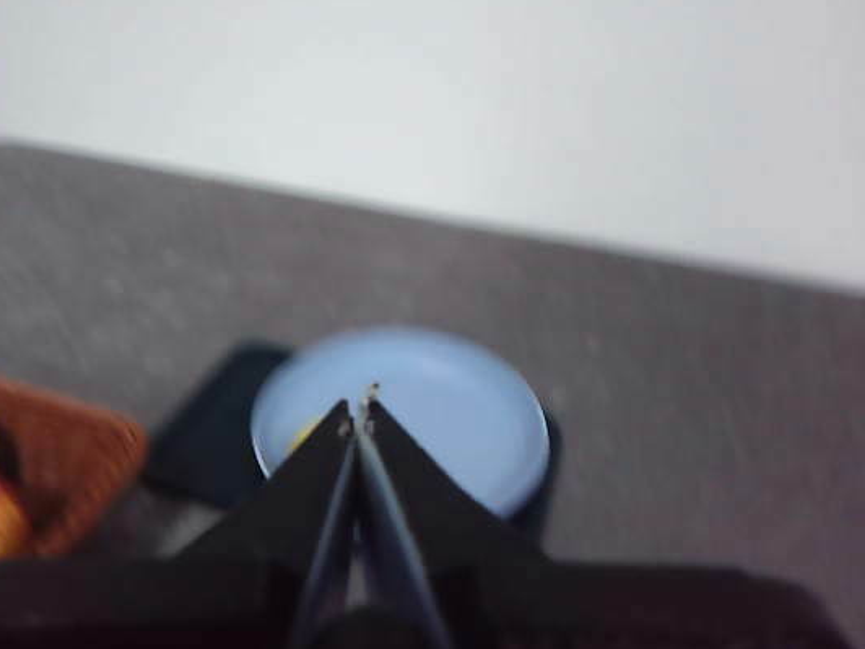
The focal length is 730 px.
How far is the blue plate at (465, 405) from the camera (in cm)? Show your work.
Physical size: about 19.8 cm
Opposite edges: (263, 387), (546, 438)
Size in pixels = sqrt((546 - 263)^2 + (438 - 387)^2) = 288 px
Depth = focal length * physical size / size in pixels = 730 * 19.8 / 288 = 50.2 cm
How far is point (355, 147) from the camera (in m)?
0.832
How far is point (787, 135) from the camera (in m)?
0.673
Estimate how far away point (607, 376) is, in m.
0.591
